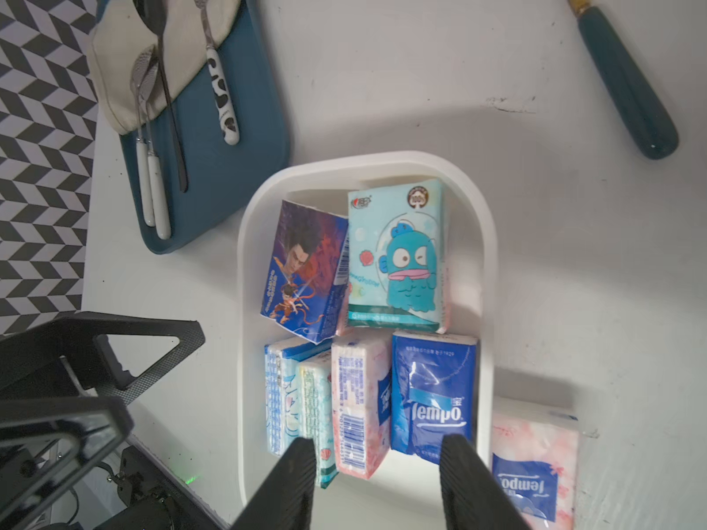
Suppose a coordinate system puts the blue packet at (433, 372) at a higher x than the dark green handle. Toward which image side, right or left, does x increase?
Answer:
Left
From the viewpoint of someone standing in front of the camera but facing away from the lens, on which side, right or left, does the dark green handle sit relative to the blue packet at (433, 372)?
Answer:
Right
